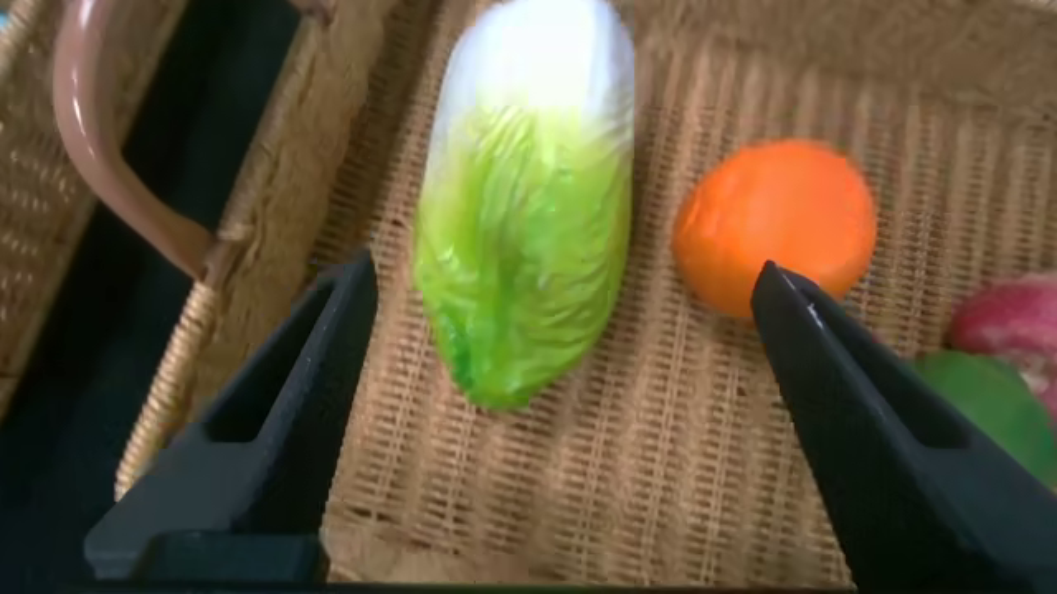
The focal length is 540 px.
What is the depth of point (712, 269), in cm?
20.5
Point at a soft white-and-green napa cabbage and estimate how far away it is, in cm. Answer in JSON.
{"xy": [522, 221], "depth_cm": 19.0}
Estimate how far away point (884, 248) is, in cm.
26.7
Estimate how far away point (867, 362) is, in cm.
9.5
